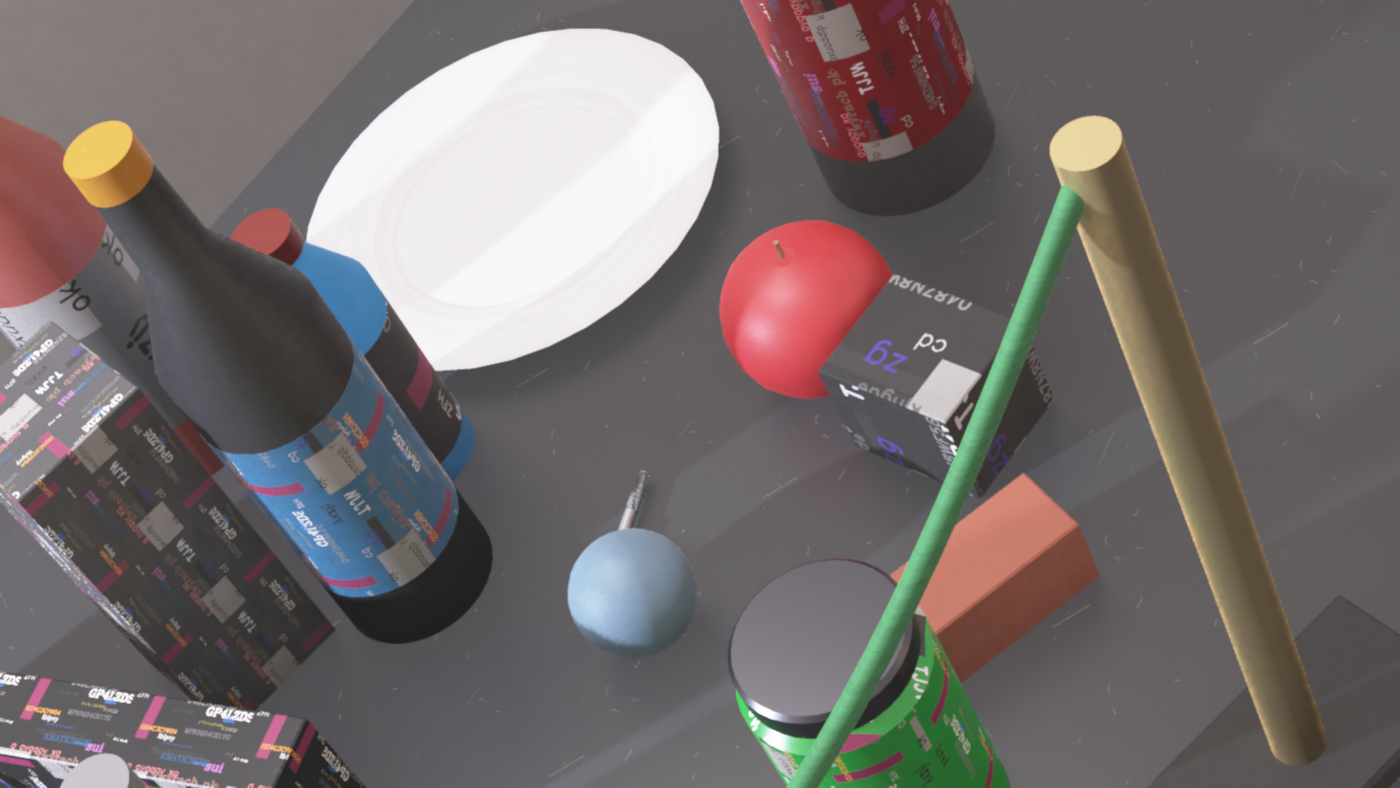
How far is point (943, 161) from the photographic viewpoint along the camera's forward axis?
4.235ft

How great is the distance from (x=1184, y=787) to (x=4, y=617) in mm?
616

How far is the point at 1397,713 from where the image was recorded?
3.409 ft

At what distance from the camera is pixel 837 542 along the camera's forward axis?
1.203 metres

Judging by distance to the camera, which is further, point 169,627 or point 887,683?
point 169,627

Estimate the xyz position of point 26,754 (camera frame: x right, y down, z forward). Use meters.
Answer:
(-0.291, 0.156, 1.176)

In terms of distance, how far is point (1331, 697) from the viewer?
3.455 ft

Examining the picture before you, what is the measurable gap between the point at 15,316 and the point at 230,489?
14.9 cm

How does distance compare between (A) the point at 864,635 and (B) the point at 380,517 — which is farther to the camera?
(B) the point at 380,517

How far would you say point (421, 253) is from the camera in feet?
4.619

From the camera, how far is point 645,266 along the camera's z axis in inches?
52.38

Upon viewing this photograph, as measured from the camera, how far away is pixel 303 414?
1136mm

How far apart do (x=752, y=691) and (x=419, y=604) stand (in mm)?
279

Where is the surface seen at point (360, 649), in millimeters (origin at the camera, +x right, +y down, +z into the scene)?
(-158, 119, 1262)

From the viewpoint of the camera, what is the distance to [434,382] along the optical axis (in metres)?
1.284

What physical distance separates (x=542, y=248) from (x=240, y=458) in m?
0.274

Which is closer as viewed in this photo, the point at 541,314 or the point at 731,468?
the point at 731,468
